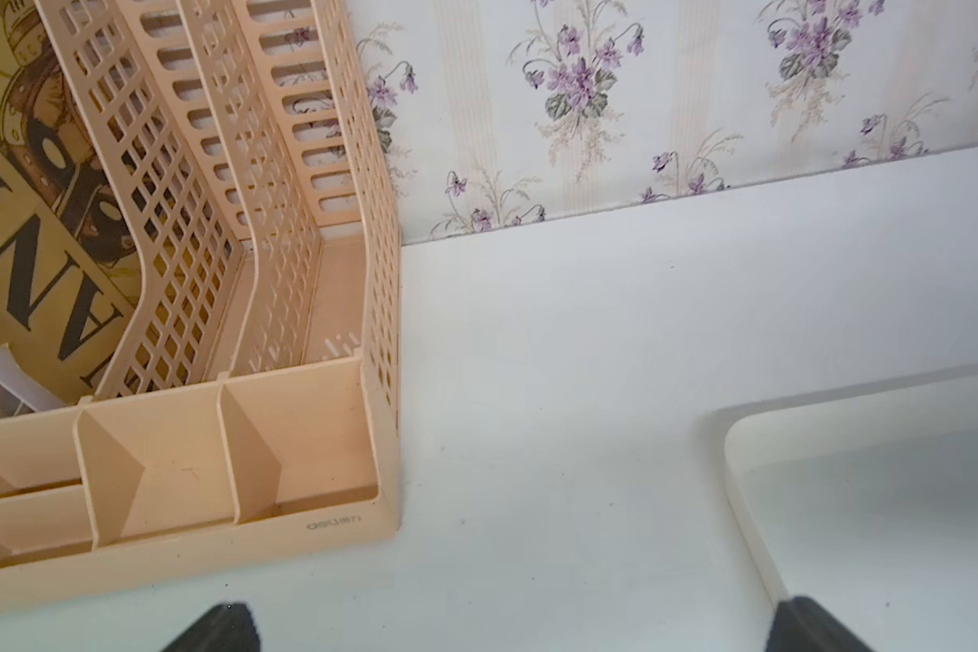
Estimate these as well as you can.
Is the gripper situated to the left of the peach slotted file organiser at [230, 457]?
(a) Yes (b) No
(b) No
Is a 0.09m forward movement of the gripper going to undershoot the peach slotted file organiser at [230, 457] with the fingertips?
(a) Yes (b) No
(a) Yes
